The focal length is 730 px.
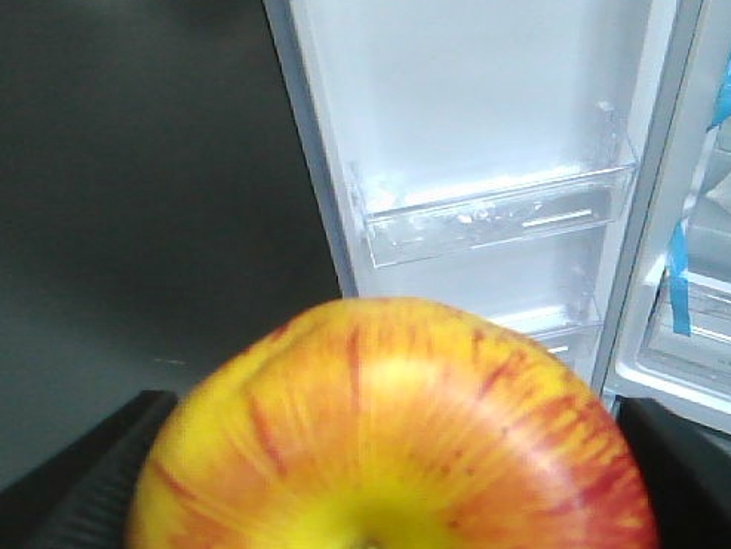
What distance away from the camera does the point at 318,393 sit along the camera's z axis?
90 millimetres

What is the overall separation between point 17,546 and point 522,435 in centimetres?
5.6

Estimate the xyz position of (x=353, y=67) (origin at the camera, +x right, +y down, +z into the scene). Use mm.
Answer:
(-10, -180, 636)

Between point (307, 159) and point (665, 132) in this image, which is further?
point (665, 132)

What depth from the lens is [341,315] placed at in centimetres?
10.1

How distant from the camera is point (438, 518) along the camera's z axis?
8.7cm

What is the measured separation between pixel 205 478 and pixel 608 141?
0.714 m

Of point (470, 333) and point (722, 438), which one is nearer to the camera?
point (470, 333)

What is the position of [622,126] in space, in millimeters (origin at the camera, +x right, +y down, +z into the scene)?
(253, -146, 712)

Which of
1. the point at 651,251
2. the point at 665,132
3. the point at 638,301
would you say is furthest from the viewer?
the point at 638,301

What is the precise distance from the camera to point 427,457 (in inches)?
3.44

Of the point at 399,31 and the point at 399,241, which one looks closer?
the point at 399,31

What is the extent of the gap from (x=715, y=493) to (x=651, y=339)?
1209mm

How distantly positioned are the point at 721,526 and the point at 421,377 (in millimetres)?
38

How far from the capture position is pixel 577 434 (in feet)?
0.299

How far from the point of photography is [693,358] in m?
1.202

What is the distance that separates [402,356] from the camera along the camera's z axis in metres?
0.092

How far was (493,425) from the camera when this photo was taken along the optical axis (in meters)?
0.088

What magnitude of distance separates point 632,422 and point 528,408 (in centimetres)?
2.7

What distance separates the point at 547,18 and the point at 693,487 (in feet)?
2.015

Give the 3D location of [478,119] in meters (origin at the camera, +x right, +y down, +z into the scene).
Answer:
(0.110, -0.152, 0.712)

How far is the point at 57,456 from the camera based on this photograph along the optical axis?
0.101 meters

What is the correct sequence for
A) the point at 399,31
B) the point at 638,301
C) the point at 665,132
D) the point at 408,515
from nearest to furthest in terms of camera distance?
the point at 408,515, the point at 399,31, the point at 665,132, the point at 638,301
